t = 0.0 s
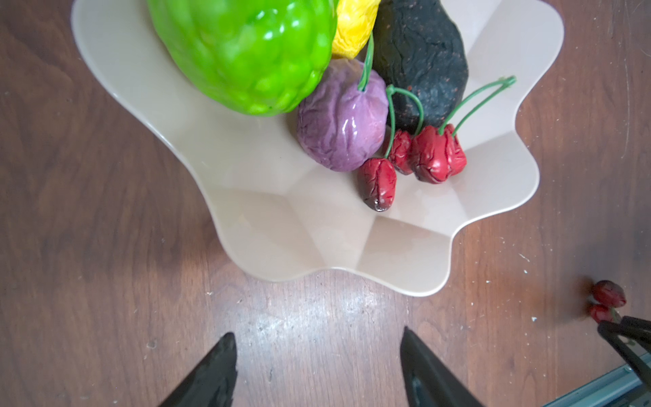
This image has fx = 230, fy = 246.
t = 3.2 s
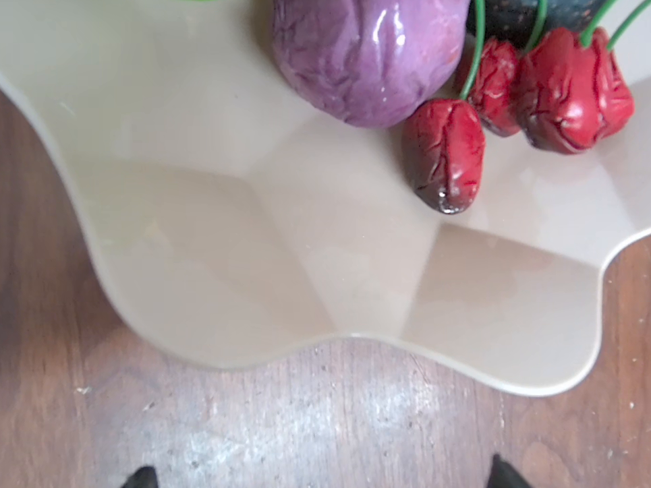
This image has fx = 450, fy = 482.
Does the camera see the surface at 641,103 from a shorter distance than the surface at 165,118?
Nope.
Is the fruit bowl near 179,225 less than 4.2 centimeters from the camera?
Nope.
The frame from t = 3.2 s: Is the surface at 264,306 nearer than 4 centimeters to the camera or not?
Nope.
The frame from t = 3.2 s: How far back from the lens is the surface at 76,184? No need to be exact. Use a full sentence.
The z-distance from the camera to the surface at 76,184 is 9 centimeters.
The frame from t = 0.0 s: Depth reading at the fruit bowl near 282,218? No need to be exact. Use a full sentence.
The camera depth at the fruit bowl near 282,218 is 13 centimeters.
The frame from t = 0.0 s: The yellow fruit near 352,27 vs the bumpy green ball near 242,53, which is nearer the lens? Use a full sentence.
Of the yellow fruit near 352,27 and the bumpy green ball near 242,53, the one in front from the camera's view is the bumpy green ball.
